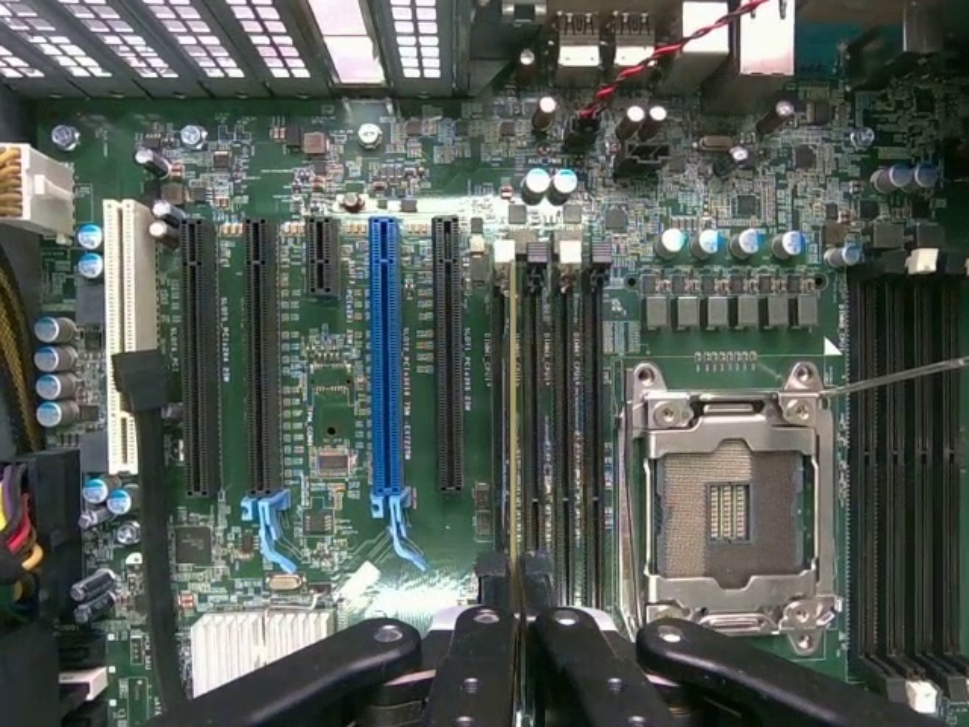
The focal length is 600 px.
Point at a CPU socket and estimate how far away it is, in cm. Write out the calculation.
Position in the image: (730, 508)
Endpoints: (636, 511), (833, 504)
Size in pixels = √((833 - 636)² + (511 - 504)²) = 197 px
Real size ≈ 7.0 cm
Depth = focal length · real size / size in pixels = 600 · 7.0 / 197 = 21.3 cm
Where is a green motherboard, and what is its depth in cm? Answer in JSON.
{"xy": [345, 199], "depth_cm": 20.0}
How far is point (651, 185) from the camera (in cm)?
20.4
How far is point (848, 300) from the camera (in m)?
0.207
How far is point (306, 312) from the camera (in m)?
0.200
